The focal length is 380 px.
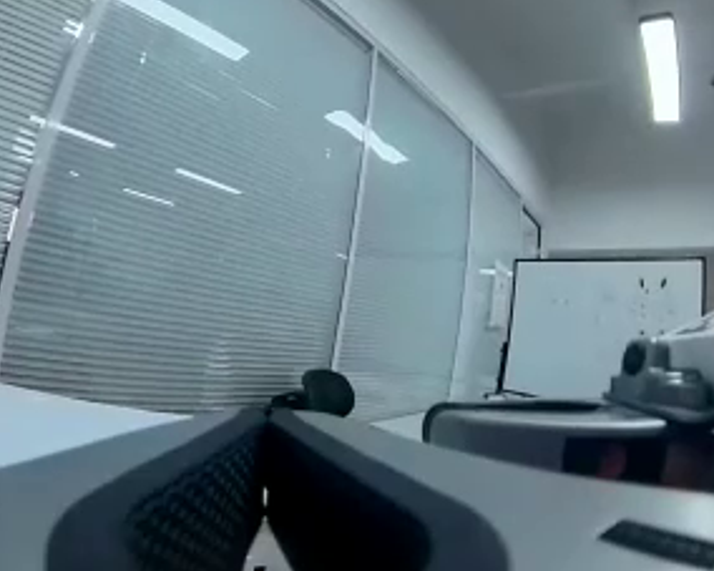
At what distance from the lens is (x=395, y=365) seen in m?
1.775

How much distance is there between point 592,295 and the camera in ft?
7.795

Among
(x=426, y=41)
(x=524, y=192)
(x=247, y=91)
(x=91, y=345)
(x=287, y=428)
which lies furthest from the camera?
(x=524, y=192)

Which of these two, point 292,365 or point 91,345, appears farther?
point 292,365

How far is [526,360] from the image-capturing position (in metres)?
2.537

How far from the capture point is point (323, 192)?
1.340 m

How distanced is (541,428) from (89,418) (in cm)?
47.8

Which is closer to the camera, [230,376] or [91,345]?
[91,345]

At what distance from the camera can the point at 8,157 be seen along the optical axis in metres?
0.561

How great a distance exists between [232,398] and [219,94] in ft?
3.027

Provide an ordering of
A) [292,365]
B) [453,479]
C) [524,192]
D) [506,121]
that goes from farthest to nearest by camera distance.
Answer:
[524,192], [506,121], [292,365], [453,479]

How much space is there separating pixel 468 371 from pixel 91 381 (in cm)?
217.0

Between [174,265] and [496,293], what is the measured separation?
7.879 ft

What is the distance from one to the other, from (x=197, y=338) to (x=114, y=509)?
1.015 metres

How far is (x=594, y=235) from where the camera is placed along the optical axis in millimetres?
3727

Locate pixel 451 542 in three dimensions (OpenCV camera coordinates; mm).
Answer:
(18, 44, 62)

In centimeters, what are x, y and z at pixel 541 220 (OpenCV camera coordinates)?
(193.4, -63.0, 390.4)

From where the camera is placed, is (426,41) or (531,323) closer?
(426,41)

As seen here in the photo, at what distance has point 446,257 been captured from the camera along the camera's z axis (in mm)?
2124

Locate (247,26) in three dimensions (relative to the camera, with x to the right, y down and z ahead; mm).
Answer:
(-323, -848, 1027)

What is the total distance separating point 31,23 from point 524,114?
3776mm

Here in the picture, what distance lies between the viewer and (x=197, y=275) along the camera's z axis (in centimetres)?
96.8

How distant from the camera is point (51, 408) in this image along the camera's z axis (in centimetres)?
37.2
